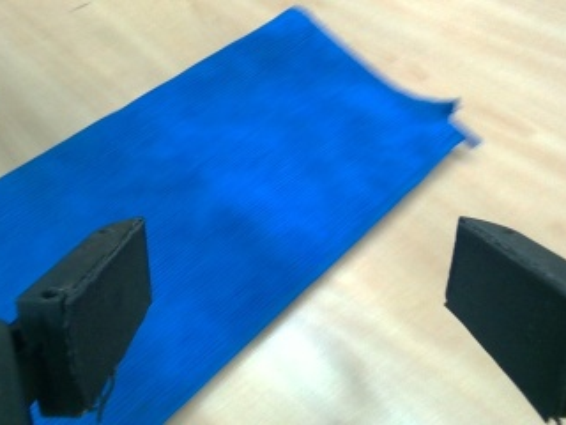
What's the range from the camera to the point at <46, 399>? 2.6 inches
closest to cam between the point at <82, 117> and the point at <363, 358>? The point at <363, 358>
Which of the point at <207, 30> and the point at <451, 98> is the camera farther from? The point at <207, 30>
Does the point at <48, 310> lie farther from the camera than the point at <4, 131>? No
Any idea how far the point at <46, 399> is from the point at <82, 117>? 8.3 inches
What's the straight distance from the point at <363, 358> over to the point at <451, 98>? 6.9 inches
